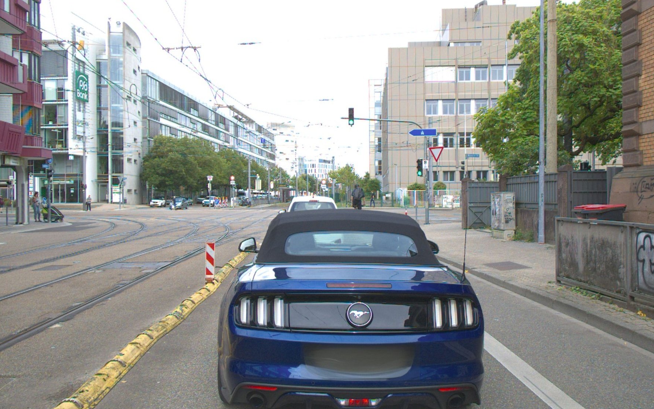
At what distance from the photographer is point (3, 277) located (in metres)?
11.4

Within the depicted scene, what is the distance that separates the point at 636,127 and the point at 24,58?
3014 centimetres

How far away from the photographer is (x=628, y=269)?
7649 mm

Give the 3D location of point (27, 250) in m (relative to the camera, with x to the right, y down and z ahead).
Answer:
(-8.68, 1.26, 17.34)

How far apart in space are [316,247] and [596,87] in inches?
890

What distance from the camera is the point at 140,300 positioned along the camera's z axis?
876 centimetres

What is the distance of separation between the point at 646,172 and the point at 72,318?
10505 millimetres

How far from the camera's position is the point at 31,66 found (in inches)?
1247

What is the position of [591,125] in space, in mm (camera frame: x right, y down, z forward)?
(13418, -3833, 30001)

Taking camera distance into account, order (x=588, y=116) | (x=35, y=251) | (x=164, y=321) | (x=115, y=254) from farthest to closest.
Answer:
1. (x=588, y=116)
2. (x=35, y=251)
3. (x=115, y=254)
4. (x=164, y=321)

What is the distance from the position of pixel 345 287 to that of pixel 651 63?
35.0 feet

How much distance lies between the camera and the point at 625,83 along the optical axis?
488 inches

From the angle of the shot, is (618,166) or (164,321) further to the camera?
(618,166)

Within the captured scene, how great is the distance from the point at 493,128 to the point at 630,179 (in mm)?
14195

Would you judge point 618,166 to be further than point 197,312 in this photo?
Yes

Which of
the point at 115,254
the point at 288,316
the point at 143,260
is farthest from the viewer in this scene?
the point at 115,254

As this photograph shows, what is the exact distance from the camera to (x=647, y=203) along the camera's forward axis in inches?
451

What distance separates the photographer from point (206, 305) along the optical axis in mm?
8328

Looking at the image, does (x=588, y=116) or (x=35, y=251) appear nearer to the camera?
(x=35, y=251)

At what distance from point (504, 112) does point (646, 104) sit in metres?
15.2

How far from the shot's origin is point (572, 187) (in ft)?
48.4

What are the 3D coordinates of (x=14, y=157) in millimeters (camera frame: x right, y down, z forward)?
(-16156, -2307, 30930)

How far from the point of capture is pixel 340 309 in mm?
3593
